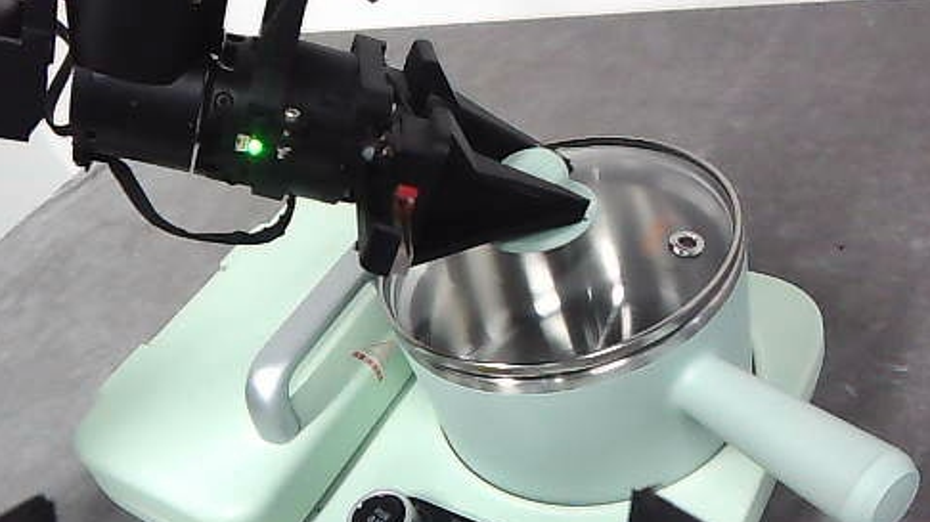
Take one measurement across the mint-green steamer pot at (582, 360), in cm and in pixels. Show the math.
Physical span ≈ 13.4 cm
Edges: (488, 481), (747, 311)
Span in the image = √((747 − 488)² + (481 − 311)²) = 310 px
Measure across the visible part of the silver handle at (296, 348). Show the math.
Physical span ≈ 10.2 cm
Edges: (259, 433), (337, 260)
Span in the image = √((337 − 259)² + (433 − 260)²) = 190 px
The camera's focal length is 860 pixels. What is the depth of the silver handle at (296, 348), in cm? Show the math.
Depth = focal length × physical span ÷ span in the image = 860 × 10.2 ÷ 190 = 46.2 cm
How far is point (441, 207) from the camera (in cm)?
33.8
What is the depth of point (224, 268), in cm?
57.9
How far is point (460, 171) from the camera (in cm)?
32.8
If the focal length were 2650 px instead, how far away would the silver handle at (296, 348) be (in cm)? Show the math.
Depth = focal length × physical span ÷ span in the image = 2650 × 10.2 ÷ 190 = 142.3 cm
